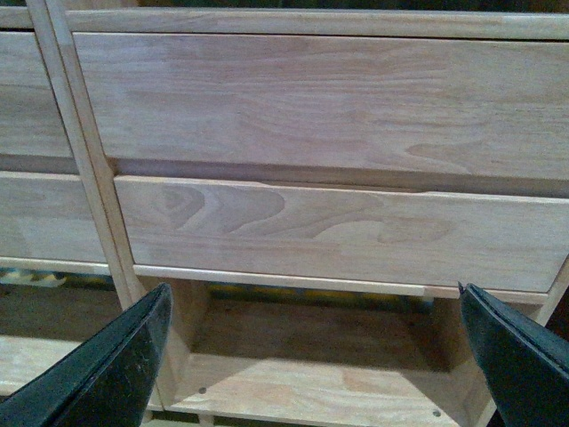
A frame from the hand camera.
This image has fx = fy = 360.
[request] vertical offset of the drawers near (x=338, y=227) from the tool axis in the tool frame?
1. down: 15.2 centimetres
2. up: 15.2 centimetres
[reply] 1
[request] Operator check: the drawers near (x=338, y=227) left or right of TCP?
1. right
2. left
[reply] 1
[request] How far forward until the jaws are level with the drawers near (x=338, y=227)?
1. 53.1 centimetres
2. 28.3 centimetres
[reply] 2
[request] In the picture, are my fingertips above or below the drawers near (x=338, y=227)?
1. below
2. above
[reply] 1
